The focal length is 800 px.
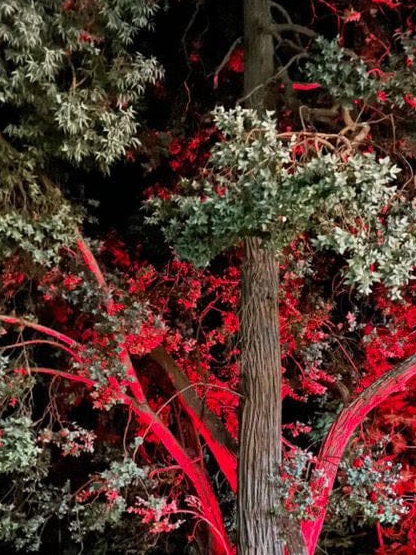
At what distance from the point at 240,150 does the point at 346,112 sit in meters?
2.15

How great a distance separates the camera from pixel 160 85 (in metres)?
11.4

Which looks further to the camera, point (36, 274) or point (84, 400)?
point (84, 400)

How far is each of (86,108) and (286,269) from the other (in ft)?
11.3

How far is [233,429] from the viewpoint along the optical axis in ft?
37.5

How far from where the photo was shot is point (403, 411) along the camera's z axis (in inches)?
501

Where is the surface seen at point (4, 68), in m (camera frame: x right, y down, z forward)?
(-1.88, -1.92, 7.77)

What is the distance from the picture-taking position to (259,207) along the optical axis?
713 centimetres

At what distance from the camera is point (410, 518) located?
11.9 m

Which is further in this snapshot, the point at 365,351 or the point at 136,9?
the point at 365,351

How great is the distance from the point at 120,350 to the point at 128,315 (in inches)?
15.6

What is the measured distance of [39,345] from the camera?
1161 cm

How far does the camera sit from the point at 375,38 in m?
9.68

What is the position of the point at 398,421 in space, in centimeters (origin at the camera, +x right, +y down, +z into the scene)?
(292, 220, 1202)

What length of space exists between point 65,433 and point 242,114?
4.15 m

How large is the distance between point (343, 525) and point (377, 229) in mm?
6415

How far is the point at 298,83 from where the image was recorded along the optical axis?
973cm

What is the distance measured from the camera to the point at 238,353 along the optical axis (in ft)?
36.1

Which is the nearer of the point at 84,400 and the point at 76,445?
the point at 76,445

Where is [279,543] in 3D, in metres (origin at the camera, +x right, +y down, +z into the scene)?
(0.76, 2.83, 8.33)

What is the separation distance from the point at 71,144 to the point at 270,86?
2.93m
